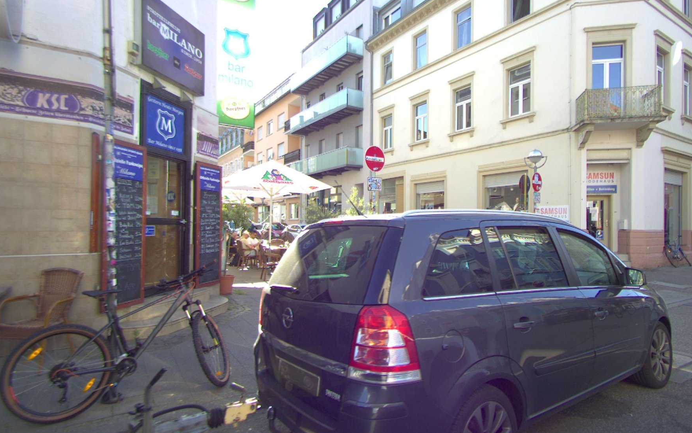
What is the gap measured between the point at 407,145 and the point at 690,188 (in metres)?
12.2

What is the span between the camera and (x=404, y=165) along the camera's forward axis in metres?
20.8

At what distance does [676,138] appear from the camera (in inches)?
564

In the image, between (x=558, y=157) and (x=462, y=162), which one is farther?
(x=462, y=162)

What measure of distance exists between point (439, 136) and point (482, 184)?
3.37 metres

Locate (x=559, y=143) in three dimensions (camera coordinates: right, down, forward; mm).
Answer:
(7712, -2479, 13495)

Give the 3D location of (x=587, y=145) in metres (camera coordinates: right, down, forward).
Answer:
(8.40, -2.35, 13.01)

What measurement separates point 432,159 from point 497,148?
378 cm

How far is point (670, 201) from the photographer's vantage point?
1508 centimetres

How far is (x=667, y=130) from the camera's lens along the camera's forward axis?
1368 cm

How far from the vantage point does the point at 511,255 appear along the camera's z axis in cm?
255

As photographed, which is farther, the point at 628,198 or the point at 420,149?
the point at 420,149

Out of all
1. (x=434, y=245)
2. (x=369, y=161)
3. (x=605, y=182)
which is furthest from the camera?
(x=605, y=182)

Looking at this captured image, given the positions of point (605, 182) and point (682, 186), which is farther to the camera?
point (682, 186)

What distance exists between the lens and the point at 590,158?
13143 millimetres

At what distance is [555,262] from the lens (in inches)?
115

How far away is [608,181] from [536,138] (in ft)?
9.51

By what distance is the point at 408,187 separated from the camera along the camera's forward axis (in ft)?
67.1

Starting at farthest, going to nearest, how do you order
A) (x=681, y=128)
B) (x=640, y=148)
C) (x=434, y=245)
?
1. (x=681, y=128)
2. (x=640, y=148)
3. (x=434, y=245)

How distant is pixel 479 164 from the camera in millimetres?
16490

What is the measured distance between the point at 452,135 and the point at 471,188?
2700 millimetres

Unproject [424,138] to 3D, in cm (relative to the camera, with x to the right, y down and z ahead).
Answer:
(411, -377, 1931)

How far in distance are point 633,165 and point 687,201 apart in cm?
462
